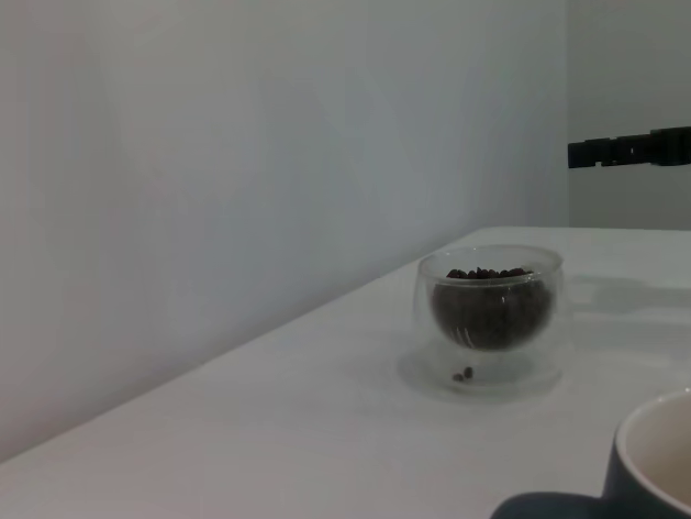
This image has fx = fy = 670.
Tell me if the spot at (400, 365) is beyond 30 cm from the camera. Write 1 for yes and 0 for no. 1
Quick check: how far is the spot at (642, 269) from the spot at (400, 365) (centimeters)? 31 cm
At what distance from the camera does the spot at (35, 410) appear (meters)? 0.43 m
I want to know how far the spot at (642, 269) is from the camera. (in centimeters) 67 cm
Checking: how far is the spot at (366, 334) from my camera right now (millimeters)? 566 mm
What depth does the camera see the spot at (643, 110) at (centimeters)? 102 cm
